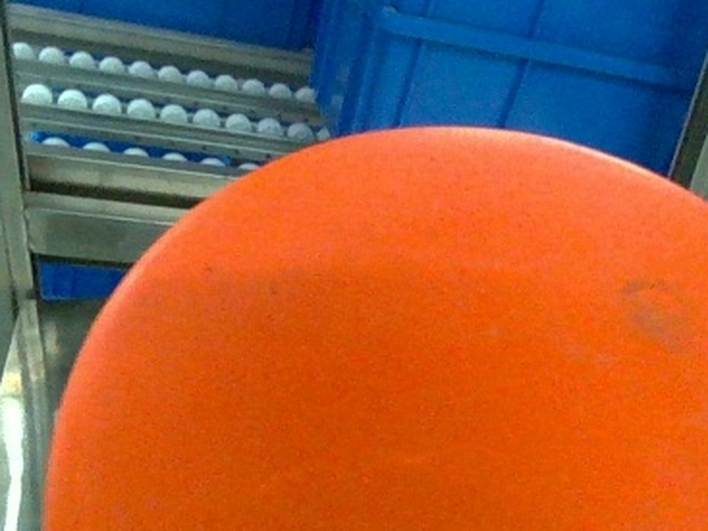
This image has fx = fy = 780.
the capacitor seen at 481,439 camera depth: 63 mm
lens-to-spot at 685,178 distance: 710 mm
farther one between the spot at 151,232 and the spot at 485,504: the spot at 151,232
